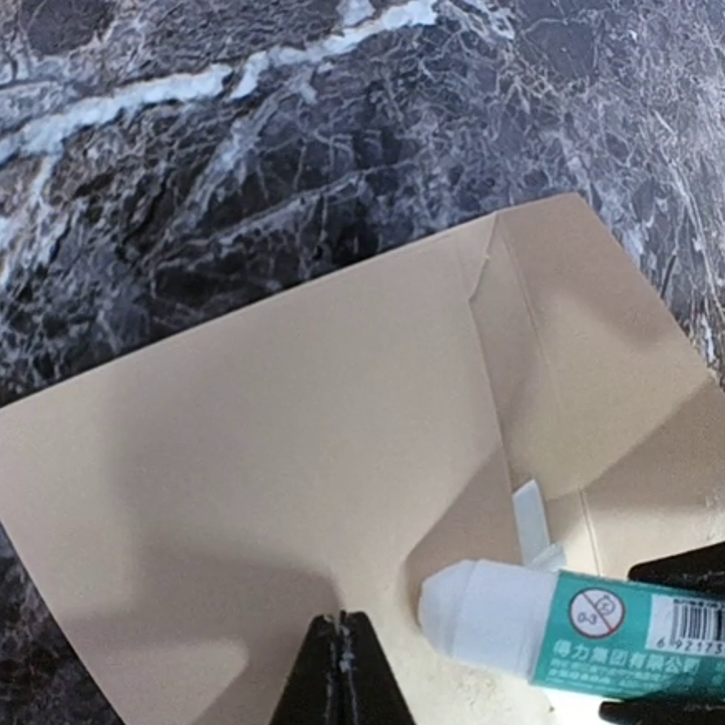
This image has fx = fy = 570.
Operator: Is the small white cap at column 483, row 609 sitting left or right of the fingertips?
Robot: Right.
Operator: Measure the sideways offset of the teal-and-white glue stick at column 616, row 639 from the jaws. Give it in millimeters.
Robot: Right by 46 mm.
